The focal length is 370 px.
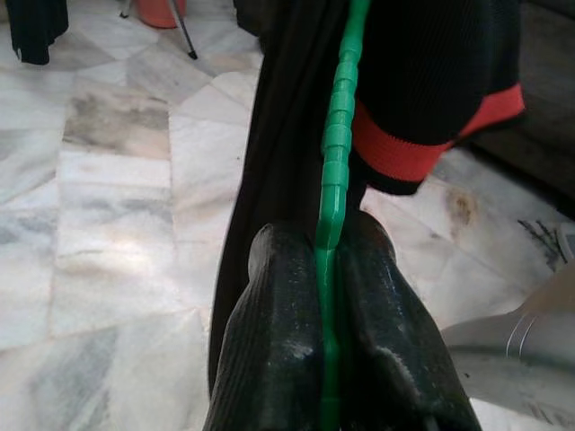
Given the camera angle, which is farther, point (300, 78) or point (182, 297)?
point (182, 297)

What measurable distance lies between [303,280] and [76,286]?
90.5 centimetres

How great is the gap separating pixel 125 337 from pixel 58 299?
17.1cm

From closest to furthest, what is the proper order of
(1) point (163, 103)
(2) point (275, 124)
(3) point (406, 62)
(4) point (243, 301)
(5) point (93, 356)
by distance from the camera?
(4) point (243, 301), (3) point (406, 62), (2) point (275, 124), (5) point (93, 356), (1) point (163, 103)

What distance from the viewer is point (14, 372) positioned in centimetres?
69.8

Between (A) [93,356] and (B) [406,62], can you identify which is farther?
(A) [93,356]

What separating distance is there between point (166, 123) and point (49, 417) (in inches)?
33.00

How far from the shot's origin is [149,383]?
2.430 ft

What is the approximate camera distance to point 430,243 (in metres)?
1.127

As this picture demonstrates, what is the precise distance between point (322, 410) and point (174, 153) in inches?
44.06

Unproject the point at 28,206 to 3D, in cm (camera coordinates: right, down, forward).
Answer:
(-65.6, -2.2, 89.2)

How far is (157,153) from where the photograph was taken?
3.558ft

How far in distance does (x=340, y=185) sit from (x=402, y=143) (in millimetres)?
42

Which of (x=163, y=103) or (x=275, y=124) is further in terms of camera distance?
(x=163, y=103)

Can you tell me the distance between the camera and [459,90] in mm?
99

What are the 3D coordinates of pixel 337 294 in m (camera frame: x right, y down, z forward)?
(0.009, 0.015, 0.071)

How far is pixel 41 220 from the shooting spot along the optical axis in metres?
0.881

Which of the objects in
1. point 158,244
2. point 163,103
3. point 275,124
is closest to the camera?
point 275,124

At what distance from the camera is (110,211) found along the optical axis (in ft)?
3.077

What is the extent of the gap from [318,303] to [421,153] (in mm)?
71

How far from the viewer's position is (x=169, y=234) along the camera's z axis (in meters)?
0.939

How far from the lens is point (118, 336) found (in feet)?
2.539

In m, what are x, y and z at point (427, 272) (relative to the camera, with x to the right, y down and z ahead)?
(0.393, 0.166, 1.052)
